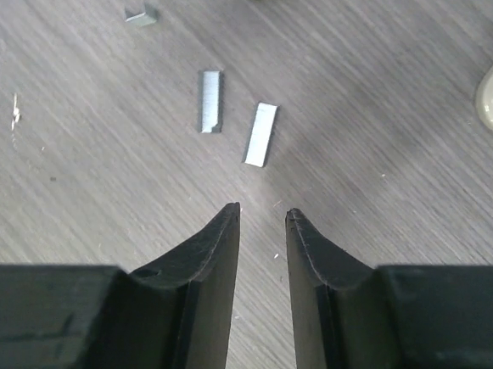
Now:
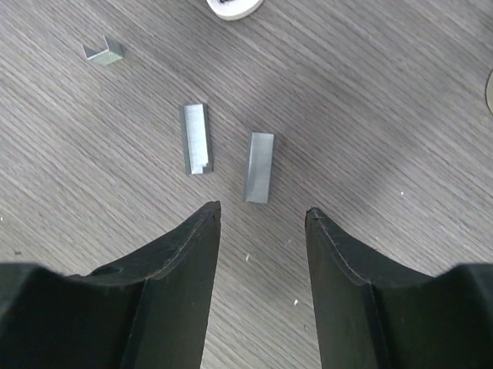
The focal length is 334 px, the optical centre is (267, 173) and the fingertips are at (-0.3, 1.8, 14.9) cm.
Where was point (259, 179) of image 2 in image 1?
[259, 145]
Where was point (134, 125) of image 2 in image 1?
[159, 82]
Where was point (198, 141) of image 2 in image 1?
[211, 104]
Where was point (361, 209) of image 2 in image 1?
[345, 184]
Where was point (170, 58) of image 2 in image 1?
[198, 26]
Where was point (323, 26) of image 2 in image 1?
[336, 14]
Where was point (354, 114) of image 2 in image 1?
[350, 98]
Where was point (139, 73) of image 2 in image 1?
[169, 37]
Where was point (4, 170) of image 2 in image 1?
[50, 107]
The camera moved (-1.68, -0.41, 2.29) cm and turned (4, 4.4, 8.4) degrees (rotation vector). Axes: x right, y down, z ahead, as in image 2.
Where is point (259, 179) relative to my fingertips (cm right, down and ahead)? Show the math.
Match in image 1: (259, 145)
Lens distortion: small
With the camera's turn undone = (259, 145) rotated by (-4, -4.4, -8.4) degrees = (231, 172)
Shift in x = 231 - 259 = -28 px
Pixels from centre = 231 - 267 = -36 px
Depth = (focal length * move right - pixels from centre * move ahead) / shift = (334 * (-1.68) - (-36) * 2.29) / (-28) = (-561.12 - (-82.44)) / (-28) = -478.68 / (-28) = 17.1 cm
Right of the camera = (x - centre x) * depth / focal length = (259 - 267) * 17.1 / 334 = -0.4 cm
Down from the camera = (y - centre y) * depth / focal length = (179 - 173) * 17.1 / 334 = 0.3 cm
From the fingertips = (right, down, depth) - fingertips = (-0.4, 0.3, 17.1) - (-0.3, 1.8, 14.9) = (-0.1, -1.5, 2.2) cm
Would closing now pinch that exact spot? no
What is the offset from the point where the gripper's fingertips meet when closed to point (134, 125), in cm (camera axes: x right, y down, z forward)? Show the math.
Match in image 1: (159, 82)
Lens distortion: small
With the camera's turn undone = (159, 82) rotated by (-4, -4.4, -8.4) degrees = (121, 123)
Shift in x = 121 - 134 = -13 px
Pixels from centre = 121 - 267 = -146 px
Depth = (focal length * move right - pixels from centre * move ahead) / shift = (334 * (-1.68) - (-146) * 2.29) / (-13) = (-561.12 - (-334.34)) / (-13) = -226.78 / (-13) = 17.4 cm
Right of the camera = (x - centre x) * depth / focal length = (134 - 267) * 17.4 / 334 = -6.9 cm
Down from the camera = (y - centre y) * depth / focal length = (125 - 173) * 17.4 / 334 = -2.5 cm
From the fingertips = (right, down, depth) - fingertips = (-6.9, -2.5, 17.4) - (-0.3, 1.8, 14.9) = (-6.6, -4.3, 2.5) cm
Would closing now pinch that exact spot? no
